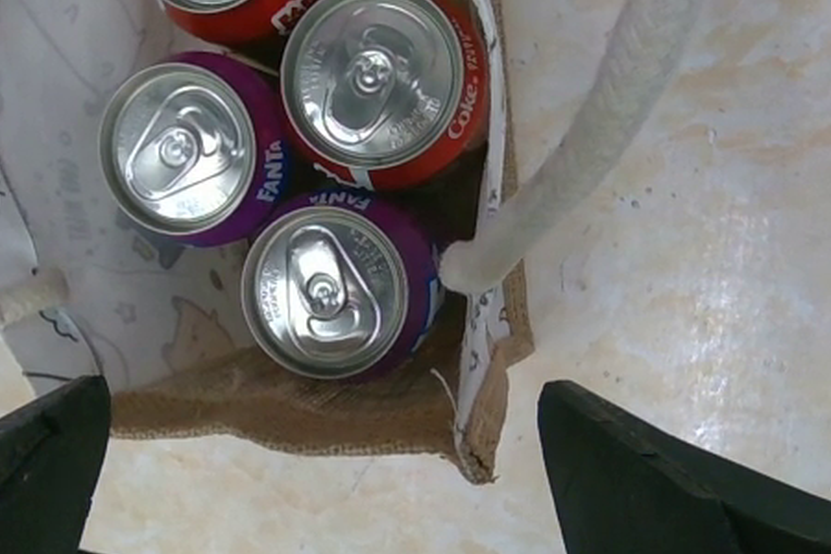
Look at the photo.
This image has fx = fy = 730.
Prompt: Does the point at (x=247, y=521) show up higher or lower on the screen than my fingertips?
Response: In the frame, the point at (x=247, y=521) appears lower than the fingertips.

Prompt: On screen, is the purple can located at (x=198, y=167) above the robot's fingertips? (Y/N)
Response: Y.

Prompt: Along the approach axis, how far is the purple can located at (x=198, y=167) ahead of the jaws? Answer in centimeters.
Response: Still 9.9 centimeters.

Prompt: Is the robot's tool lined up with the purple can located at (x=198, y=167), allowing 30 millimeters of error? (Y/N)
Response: N

